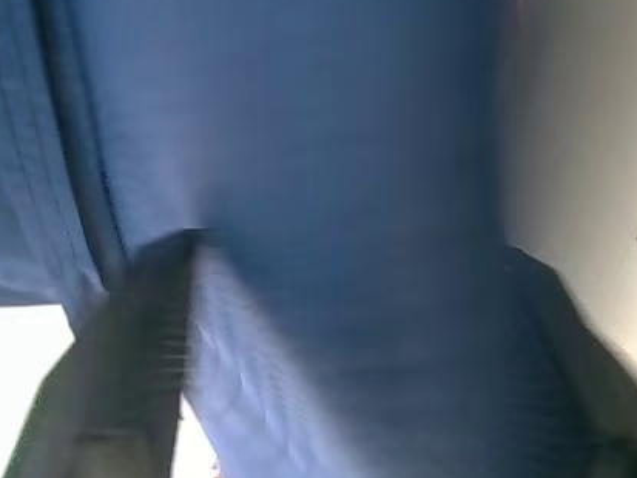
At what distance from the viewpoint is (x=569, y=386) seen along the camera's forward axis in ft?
0.24

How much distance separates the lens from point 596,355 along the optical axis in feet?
0.24

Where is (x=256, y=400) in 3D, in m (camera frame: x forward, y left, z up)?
(0.121, 0.012, -0.032)

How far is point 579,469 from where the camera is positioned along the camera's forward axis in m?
0.07

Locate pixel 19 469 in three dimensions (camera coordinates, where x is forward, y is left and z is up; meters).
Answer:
(0.059, 0.030, -0.023)

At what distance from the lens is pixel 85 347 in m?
0.07

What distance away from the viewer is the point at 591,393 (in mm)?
71

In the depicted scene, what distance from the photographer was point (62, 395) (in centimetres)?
6.5

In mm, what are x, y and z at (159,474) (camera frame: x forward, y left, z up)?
(71, 19, -28)

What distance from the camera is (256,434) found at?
0.430 feet

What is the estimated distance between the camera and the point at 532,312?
7.8 centimetres

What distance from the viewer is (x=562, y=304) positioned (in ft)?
0.26
